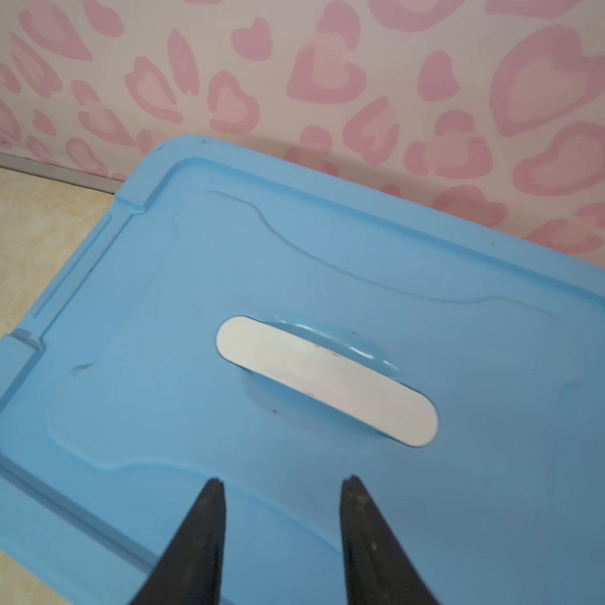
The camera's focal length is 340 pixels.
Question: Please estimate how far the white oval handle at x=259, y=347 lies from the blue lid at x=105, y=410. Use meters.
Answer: Around 0.080 m, point to point.

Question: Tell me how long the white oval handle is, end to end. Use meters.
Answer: About 0.117 m.

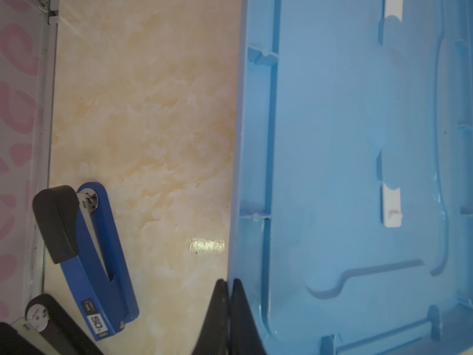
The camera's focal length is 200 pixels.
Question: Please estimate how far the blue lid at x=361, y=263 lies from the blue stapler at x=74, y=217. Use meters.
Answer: Around 0.243 m, point to point.

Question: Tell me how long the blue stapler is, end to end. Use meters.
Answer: About 0.143 m.

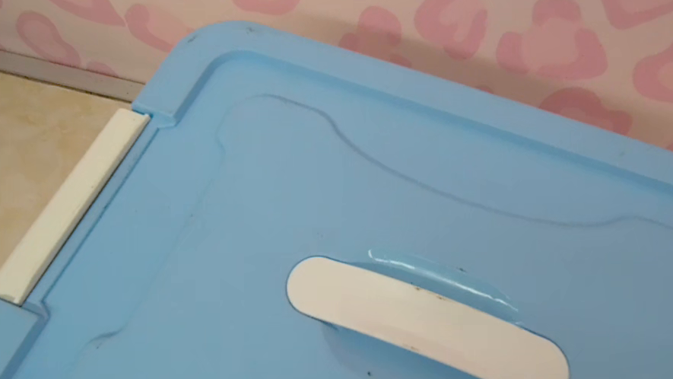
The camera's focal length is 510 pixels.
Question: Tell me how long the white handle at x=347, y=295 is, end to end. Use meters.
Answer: About 0.116 m.

